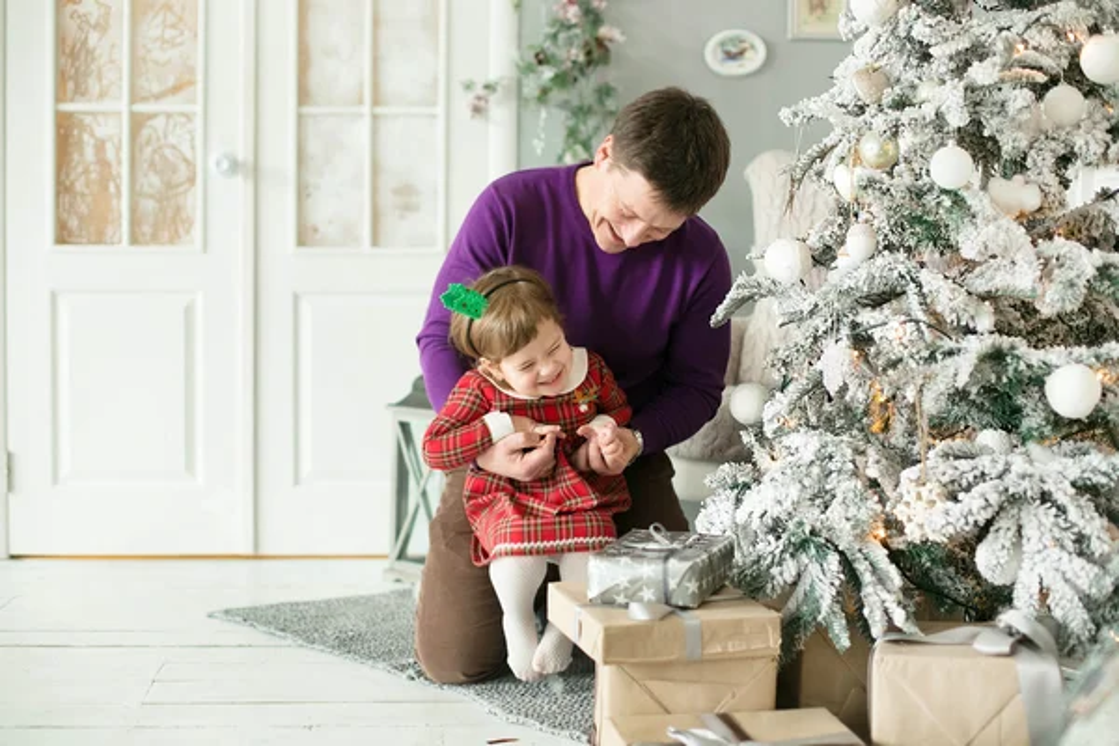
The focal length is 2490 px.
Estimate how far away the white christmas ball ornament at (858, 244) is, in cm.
449.8
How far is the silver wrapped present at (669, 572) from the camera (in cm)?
434.5
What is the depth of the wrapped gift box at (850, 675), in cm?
444.2
